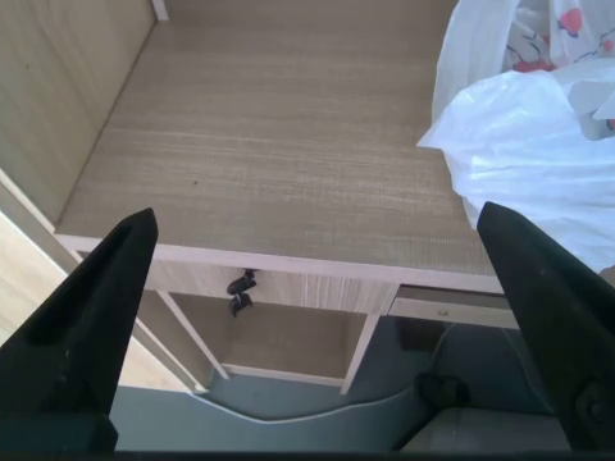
Is the spot at pixel [367, 307] in excess of 8 inches from the lens? -> yes
camera to the spot at pixel [431, 338] distance pls -> The camera is 37.7 inches from the spot at pixel [431, 338].
What's the range from the camera to the spot at pixel [260, 439]? -> Maybe 33.1 inches.
From this vantage point, how far off is the spot at pixel [127, 269]? -> It's about 4.1 inches away.
Based on this photo, what's the distance between the spot at pixel [127, 269] and the spot at pixel [367, 307]? -> Close to 14.1 inches.
I wonder if the spot at pixel [516, 170] is further away from the camera than the spot at pixel [352, 310]. -> no
Taking depth into account, what's the distance between the spot at pixel [516, 170] and the spot at pixel [260, 439]? -> Straight line: 30.3 inches.
